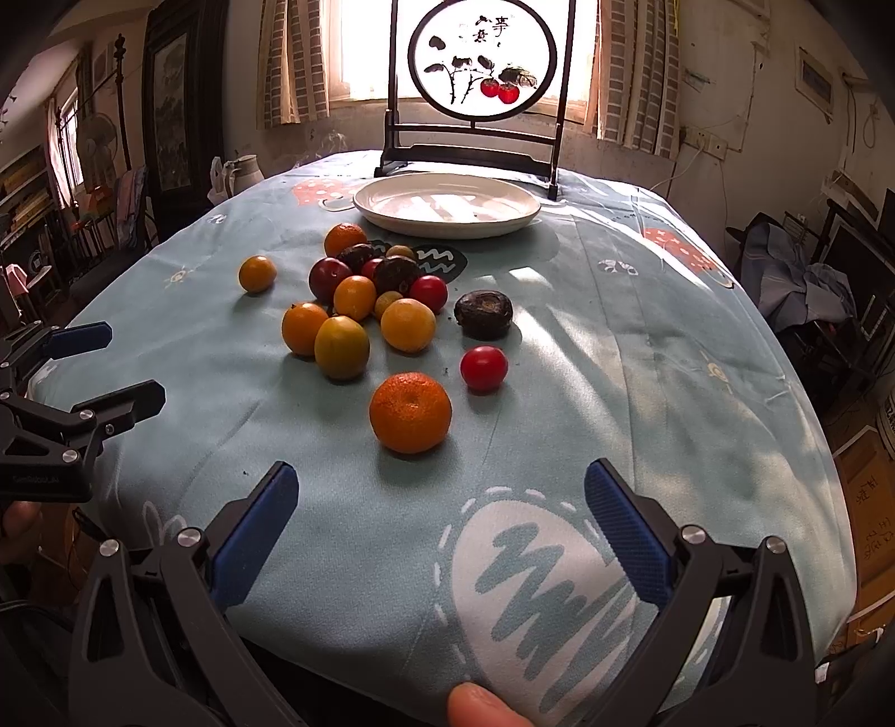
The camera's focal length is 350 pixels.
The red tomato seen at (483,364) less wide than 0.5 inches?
No.
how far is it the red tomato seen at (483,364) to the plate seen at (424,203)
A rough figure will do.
Approx. 14 inches.
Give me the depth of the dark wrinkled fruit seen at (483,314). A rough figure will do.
Approx. 10 inches.
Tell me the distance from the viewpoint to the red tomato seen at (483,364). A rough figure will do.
Approx. 8 inches.
